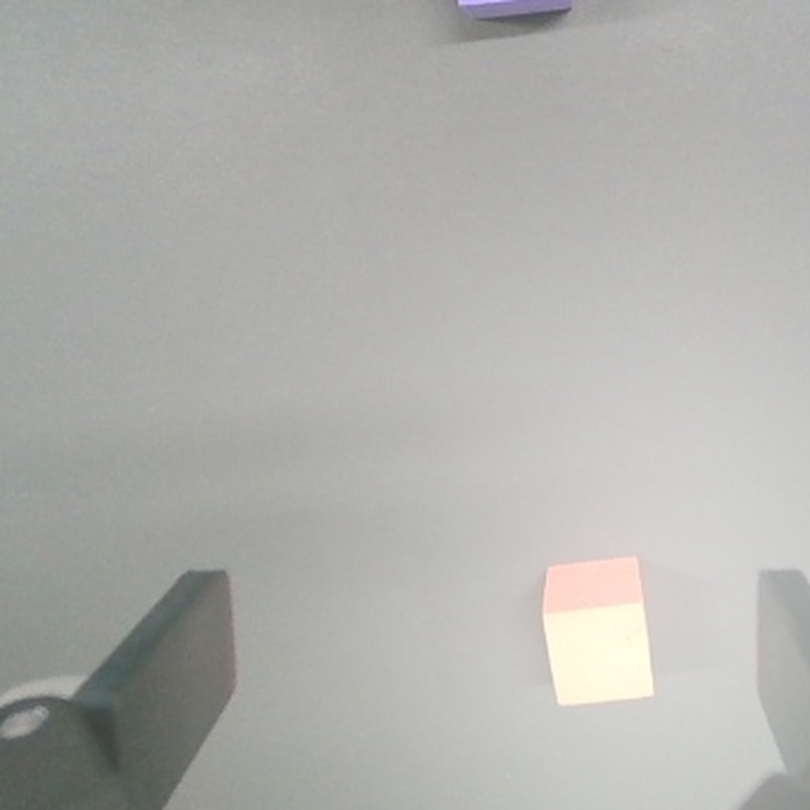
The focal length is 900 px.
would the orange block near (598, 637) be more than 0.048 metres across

yes

